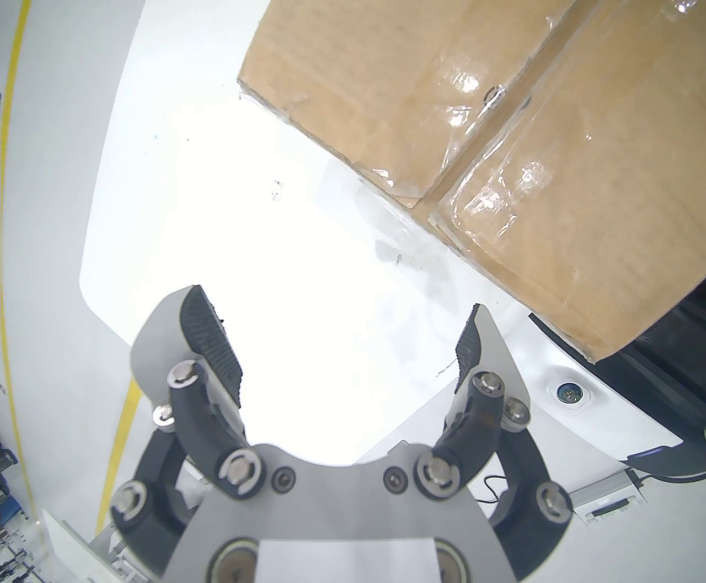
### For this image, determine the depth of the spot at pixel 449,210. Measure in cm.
12.2 cm

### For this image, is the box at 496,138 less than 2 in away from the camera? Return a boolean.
false

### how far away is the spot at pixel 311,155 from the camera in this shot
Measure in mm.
293 mm

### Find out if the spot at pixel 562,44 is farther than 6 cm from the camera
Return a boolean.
true

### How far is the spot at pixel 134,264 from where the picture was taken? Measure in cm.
41.4 cm

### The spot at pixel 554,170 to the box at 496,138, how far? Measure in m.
0.028 m

